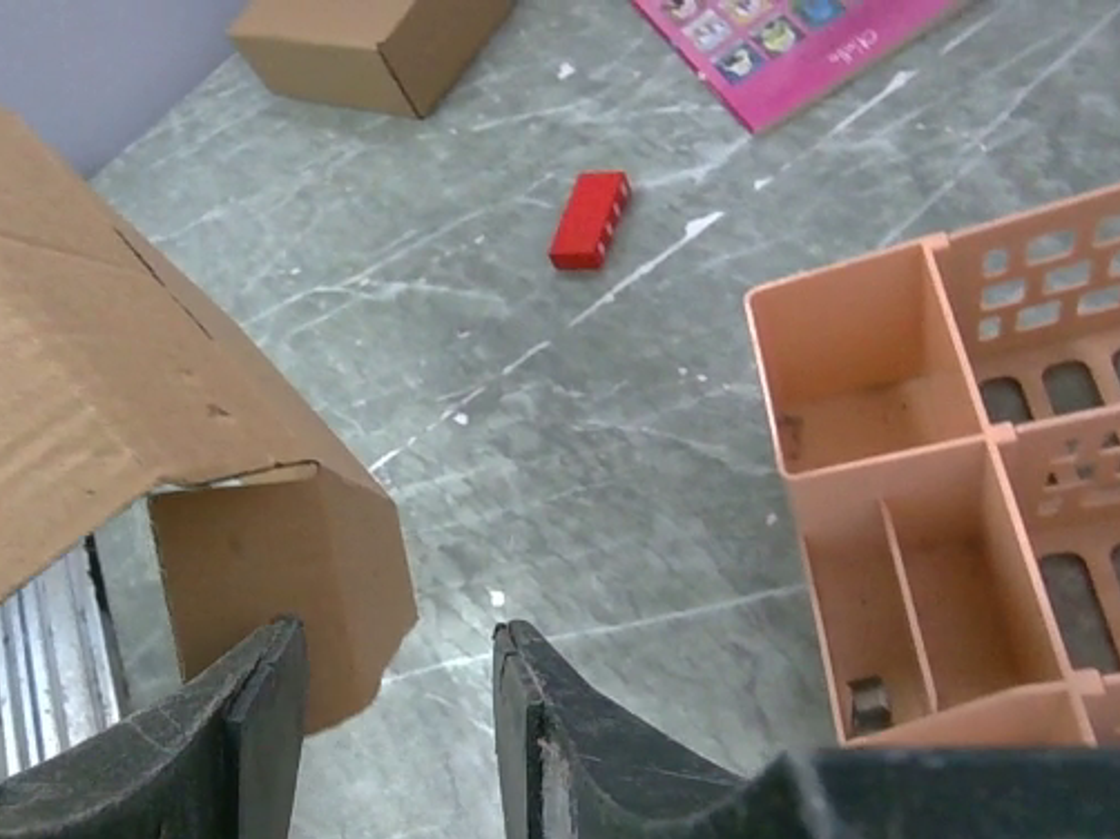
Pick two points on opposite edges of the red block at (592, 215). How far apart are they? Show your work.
Physical size ≈ 6.0 cm
Opposite edges: (571, 268), (609, 173)
Size in pixels = √((609 − 571)² + (268 − 173)²) = 102 px
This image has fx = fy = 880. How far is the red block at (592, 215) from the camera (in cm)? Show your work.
Distance = focal length × physical size ÷ size in pixels = 880 × 6.0 ÷ 102 = 51.8 cm
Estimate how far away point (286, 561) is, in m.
0.16
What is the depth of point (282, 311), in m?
0.60
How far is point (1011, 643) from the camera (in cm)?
30.9
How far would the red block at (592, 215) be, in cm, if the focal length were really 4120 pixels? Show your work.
Distance = focal length × physical size ÷ size in pixels = 4120 × 6.0 ÷ 102 = 242.4 cm
